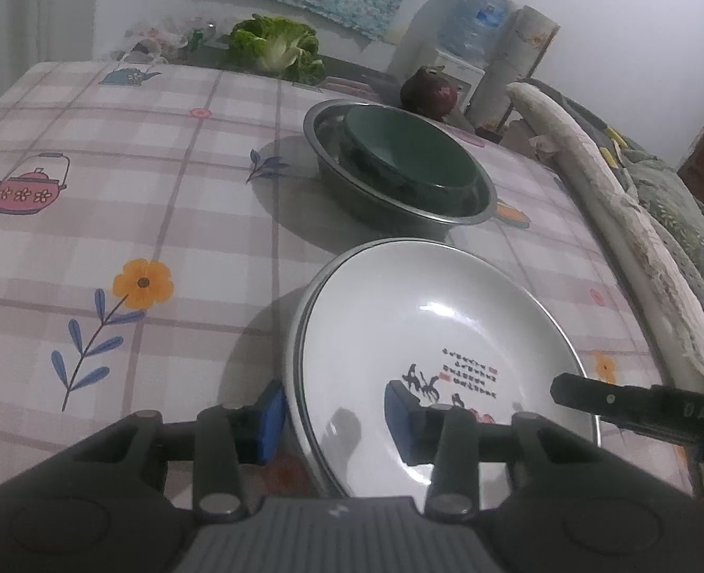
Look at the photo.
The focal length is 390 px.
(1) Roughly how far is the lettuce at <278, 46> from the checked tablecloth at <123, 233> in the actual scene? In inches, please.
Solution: 18.5 in
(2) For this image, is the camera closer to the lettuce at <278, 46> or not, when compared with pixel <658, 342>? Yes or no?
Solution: no
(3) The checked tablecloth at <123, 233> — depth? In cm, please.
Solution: 21.7 cm
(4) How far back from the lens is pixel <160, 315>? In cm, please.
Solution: 19.3 cm
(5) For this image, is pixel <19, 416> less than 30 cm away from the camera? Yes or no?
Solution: yes
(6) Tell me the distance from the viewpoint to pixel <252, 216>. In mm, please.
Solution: 266 mm
